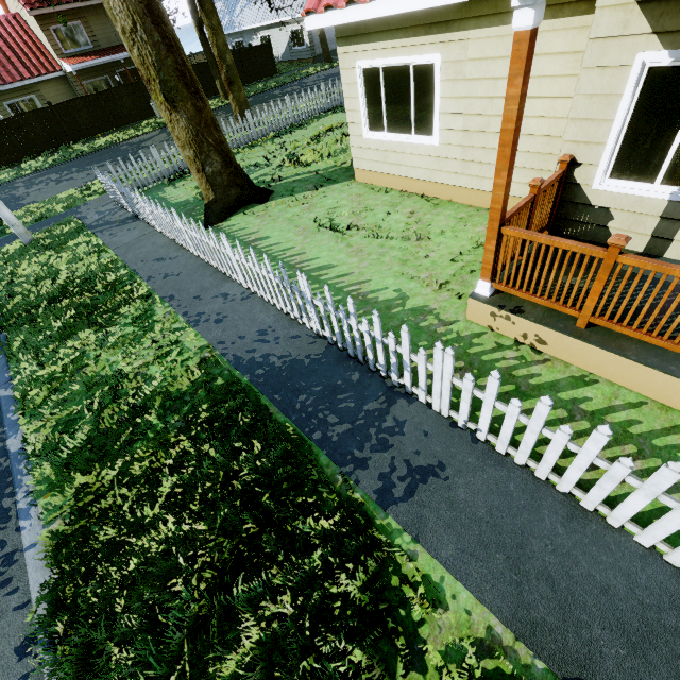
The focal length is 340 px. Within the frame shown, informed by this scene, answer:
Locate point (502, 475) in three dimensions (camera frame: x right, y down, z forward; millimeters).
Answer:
(1574, 1316, 3303)

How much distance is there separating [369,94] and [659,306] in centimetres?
670

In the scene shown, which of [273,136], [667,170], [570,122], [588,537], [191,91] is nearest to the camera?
[588,537]

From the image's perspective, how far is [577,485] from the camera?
3135 mm

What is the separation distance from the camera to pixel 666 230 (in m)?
4.18

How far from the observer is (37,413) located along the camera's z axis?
521 cm

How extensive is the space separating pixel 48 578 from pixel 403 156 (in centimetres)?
869

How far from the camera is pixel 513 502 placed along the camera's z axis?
312 cm

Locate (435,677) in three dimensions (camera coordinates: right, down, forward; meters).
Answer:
(0.69, 2.43, 2.45)

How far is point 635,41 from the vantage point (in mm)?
3488

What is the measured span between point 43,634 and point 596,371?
5.99 meters

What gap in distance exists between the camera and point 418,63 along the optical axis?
604cm

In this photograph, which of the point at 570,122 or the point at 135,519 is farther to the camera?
the point at 570,122

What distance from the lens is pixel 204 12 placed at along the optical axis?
13.2 metres

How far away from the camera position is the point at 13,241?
10.7 meters

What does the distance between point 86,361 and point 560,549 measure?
6.78m

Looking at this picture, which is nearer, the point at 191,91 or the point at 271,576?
the point at 271,576

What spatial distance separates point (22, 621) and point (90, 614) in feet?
2.77

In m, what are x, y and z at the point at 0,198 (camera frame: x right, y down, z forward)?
(-15.40, -6.43, 15.42)

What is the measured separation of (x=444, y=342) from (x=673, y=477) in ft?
8.66

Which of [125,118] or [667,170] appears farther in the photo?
[125,118]

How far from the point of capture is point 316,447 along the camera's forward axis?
3.87 meters

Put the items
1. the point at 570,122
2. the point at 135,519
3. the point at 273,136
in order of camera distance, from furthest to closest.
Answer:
the point at 273,136
the point at 570,122
the point at 135,519
